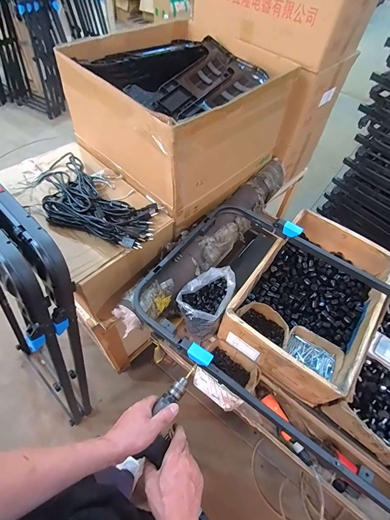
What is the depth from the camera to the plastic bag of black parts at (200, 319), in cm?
87.6
